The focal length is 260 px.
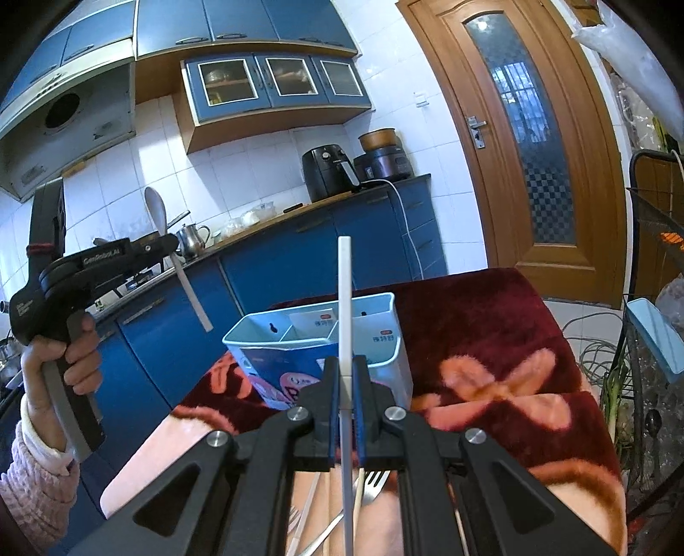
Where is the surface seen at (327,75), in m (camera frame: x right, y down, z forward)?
(-0.086, -1.268, 1.106)

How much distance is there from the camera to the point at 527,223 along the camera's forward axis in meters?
1.087

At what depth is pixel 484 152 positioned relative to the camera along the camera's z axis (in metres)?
1.063

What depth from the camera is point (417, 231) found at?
136.3 cm

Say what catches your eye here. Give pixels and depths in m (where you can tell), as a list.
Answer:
- dark red blanket (492,324): 0.309 m
- fork (376,485): 0.174 m
- light blue utensil holder (316,341): 0.216 m
- thin white stick-like utensil (344,300)

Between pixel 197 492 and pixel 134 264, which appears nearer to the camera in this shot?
pixel 197 492

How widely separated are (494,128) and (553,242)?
658 millimetres

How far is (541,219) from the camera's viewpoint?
101.6cm

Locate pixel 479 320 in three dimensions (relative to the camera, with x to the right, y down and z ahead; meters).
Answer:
(0.191, 0.032, 0.332)

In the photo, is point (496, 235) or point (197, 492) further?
point (496, 235)

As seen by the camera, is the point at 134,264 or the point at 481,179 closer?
the point at 134,264

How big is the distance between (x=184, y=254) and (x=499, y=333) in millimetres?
1192

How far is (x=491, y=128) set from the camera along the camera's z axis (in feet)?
3.155

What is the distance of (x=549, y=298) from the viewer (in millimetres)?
1127

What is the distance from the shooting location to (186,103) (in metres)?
0.757

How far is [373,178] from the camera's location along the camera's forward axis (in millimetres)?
1350

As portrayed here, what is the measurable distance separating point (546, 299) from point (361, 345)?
141.6 cm

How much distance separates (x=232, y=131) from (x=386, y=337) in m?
1.285
